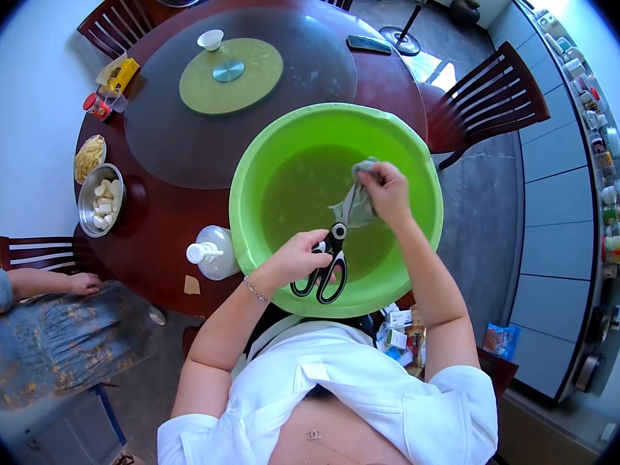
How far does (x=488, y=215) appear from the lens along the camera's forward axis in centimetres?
149.2

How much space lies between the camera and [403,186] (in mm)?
348

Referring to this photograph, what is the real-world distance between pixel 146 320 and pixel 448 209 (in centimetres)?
192.5

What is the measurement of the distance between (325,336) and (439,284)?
0.20 meters

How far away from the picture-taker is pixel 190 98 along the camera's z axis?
0.57m

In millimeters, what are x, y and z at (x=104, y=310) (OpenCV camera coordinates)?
(-747, 279, 591)

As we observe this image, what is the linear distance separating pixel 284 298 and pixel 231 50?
775 millimetres

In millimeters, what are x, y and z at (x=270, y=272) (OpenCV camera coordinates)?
(-51, 51, 300)

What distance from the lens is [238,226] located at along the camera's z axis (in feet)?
1.31

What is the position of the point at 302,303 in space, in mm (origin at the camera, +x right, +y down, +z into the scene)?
(-12, 119, 391)

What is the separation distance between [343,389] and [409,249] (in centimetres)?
23.4

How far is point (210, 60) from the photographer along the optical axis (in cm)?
57.9

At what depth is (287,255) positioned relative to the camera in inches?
12.39

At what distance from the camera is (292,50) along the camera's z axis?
605 mm

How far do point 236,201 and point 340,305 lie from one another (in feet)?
0.83

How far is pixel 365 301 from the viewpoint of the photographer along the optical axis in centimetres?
39.5

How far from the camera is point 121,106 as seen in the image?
1.833ft
